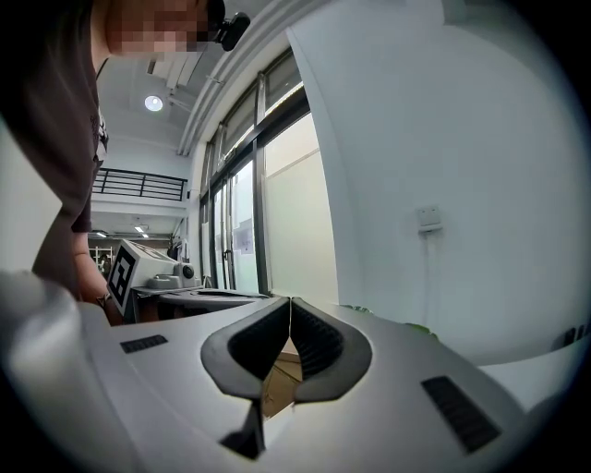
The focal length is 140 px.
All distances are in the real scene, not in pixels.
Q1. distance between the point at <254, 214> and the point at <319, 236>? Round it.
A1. 0.8 metres.

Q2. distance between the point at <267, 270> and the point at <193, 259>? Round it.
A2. 2.8 metres.

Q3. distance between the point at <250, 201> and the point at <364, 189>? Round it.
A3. 1.4 metres.

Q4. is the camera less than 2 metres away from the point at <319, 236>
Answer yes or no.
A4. Yes.

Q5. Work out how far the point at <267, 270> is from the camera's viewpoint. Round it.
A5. 1.4 metres.

